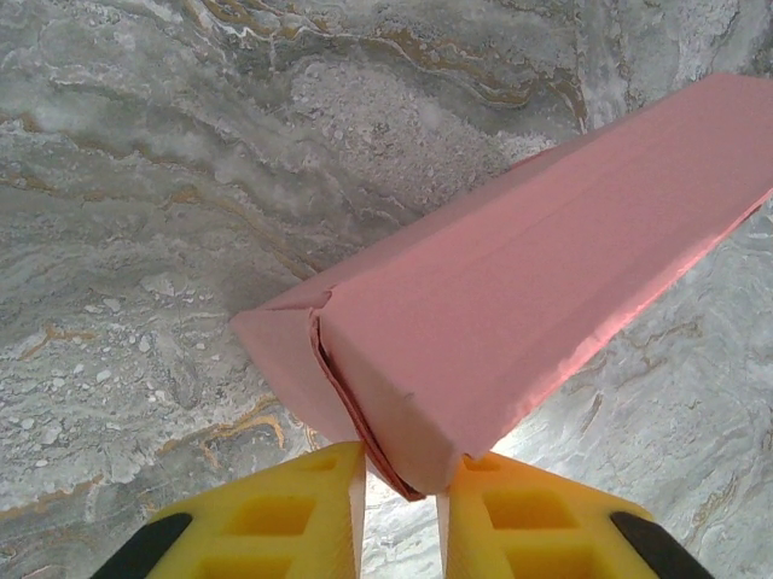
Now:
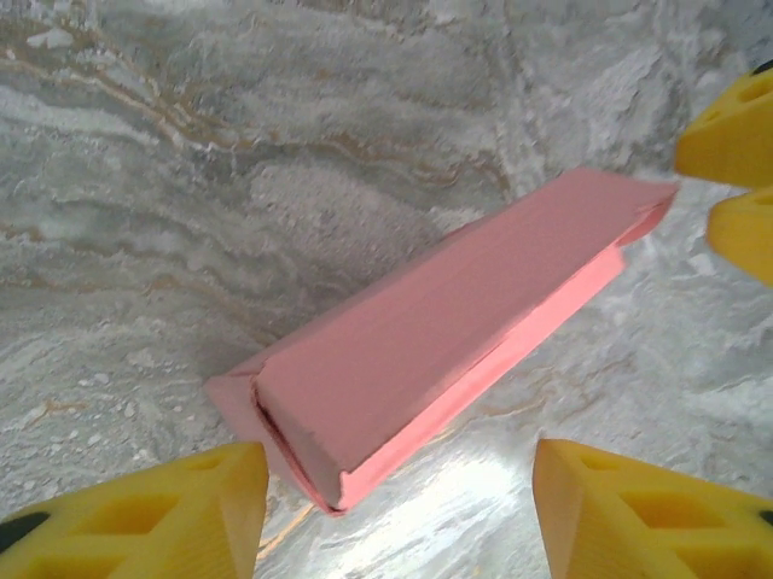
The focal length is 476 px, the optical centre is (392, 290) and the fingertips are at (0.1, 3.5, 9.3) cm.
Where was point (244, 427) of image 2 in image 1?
[285, 374]
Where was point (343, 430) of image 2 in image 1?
[455, 393]
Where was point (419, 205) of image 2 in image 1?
[485, 127]
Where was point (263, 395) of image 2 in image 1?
[329, 335]
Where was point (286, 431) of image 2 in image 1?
[360, 385]
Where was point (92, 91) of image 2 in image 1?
out of view
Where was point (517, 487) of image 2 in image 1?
[568, 455]
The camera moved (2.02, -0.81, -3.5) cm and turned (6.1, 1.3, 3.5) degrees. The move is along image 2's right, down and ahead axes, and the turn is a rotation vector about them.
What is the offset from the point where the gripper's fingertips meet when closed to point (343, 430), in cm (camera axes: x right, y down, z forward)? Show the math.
Same point in image 1: (455, 393)
Lens distortion: small
Corrected for the turn = (455, 393) rotated by (-6.1, -1.3, -3.5) degrees = (454, 443)
Disparity in x = 454 - 343 = 111 px
Pixels from centre = 454 - 392 = 62 px
Depth = (focal length · move right - pixels from centre · move ahead) / disparity = (476 · 2.02 - 62 · (-3.5)) / 111 = (961.52 - (-217)) / 111 = 1178.52 / 111 = 10.6 cm
Right of the camera = (x - centre x) · depth / focal length = (343 - 392) · 10.6 / 476 = -1.1 cm
Down from the camera = (y - centre y) · depth / focal length = (430 - 290) · 10.6 / 476 = 3.1 cm
From the fingertips = (right, down, depth) - fingertips = (-1.1, 3.1, 10.6) - (0.1, 3.5, 9.3) = (-1.2, -0.4, 1.3) cm
Would closing now pinch that exact spot? maybe
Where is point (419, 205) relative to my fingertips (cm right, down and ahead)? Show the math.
Same point in image 1: (485, 127)
Lens distortion: small
Corrected for the turn = (485, 127) rotated by (-6.1, -1.3, -3.5) degrees = (463, 178)
Disparity in x = 463 - 419 = 44 px
Pixels from centre = 463 - 392 = 71 px
Depth = (focal length · move right - pixels from centre · move ahead) / disparity = (476 · 2.02 - 71 · (-3.5)) / 44 = (961.52 - (-248.5)) / 44 = 1210.02 / 44 = 27.5 cm
Right of the camera = (x - centre x) · depth / focal length = (419 - 392) · 27.5 / 476 = 1.6 cm
Down from the camera = (y - centre y) · depth / focal length = (205 - 290) · 27.5 / 476 = -4.9 cm
From the fingertips = (right, down, depth) - fingertips = (1.6, -4.9, 27.5) - (0.1, 3.5, 9.3) = (1.5, -8.4, 18.2) cm
Would closing now pinch that exact spot? no
